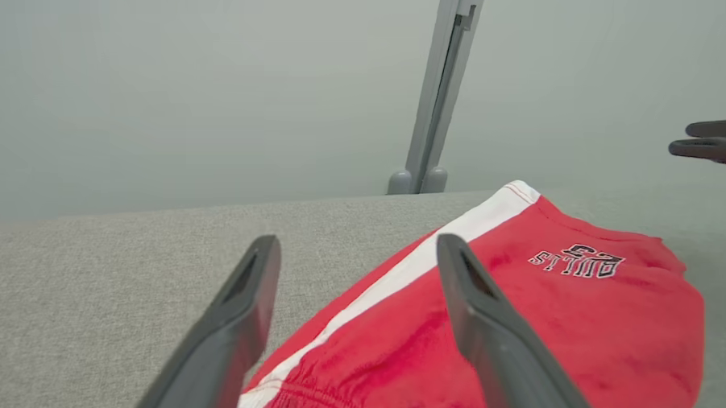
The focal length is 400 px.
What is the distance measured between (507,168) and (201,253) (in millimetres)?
588

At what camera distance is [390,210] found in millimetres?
352

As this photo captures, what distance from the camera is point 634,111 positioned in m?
0.70

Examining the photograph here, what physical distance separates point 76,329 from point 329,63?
421 millimetres

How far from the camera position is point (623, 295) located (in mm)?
229

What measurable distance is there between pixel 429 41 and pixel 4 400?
1.808ft

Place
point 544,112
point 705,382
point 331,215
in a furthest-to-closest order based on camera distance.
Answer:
point 544,112, point 331,215, point 705,382

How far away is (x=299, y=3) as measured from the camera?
1.567ft

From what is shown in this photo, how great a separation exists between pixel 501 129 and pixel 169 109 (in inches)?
20.01

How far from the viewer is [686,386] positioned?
0.620 ft

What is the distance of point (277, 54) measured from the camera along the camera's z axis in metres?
0.51

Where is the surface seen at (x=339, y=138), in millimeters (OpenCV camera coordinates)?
(-36, -99, 601)

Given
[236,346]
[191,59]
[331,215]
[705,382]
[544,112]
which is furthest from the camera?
[544,112]

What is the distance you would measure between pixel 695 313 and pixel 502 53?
0.47 m

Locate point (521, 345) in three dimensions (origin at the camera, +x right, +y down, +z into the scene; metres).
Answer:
(0.028, 0.025, 0.071)

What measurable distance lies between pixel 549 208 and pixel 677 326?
0.539 feet

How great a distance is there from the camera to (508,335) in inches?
2.85

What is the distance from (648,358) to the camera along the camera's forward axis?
7.55 inches

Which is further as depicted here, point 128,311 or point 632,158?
point 632,158

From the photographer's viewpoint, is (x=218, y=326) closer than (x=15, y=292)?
Yes

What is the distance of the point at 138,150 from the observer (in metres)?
0.53

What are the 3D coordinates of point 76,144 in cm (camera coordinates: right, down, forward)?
(-37.0, -7.7, 50.6)
